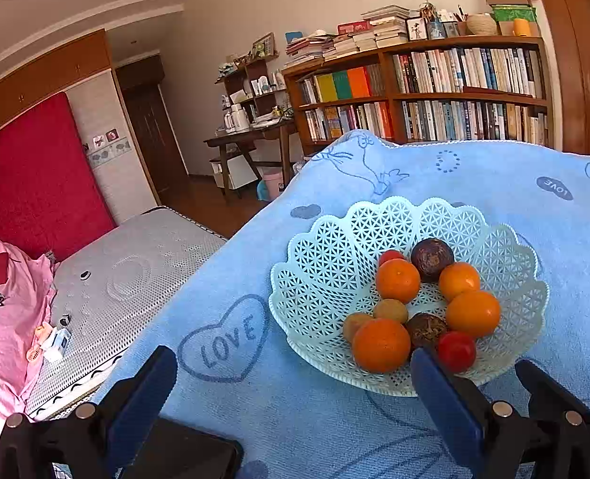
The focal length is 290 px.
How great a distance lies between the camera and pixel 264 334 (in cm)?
21.2

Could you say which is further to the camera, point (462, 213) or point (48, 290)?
point (48, 290)

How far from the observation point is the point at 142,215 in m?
2.173

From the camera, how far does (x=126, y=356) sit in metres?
0.190

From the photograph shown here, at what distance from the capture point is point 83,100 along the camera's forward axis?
2.430 meters

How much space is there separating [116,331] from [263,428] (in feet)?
3.192

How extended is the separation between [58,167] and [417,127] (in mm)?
3214

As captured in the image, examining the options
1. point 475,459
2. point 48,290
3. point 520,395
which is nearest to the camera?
point 475,459

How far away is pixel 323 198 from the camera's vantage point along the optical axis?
0.342 meters

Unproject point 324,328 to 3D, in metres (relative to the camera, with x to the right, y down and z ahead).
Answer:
(0.023, 0.069, 0.219)

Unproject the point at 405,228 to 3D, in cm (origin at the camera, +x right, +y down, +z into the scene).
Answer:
(11.4, -1.3, 28.7)

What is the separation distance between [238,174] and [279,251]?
2950mm

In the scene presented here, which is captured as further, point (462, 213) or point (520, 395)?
point (462, 213)

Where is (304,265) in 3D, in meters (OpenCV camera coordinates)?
(0.008, 0.023, 0.259)

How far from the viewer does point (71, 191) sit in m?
2.387

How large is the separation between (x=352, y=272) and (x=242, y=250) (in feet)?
0.361

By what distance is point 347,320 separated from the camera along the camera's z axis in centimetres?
21.1

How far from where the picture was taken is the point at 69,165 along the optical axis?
2324 millimetres

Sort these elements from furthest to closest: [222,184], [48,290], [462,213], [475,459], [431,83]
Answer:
[222,184], [48,290], [431,83], [462,213], [475,459]

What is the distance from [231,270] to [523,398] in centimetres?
26.2

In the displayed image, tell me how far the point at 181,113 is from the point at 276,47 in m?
2.926

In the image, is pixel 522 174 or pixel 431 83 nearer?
pixel 522 174

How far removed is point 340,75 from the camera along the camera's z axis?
1.590 meters
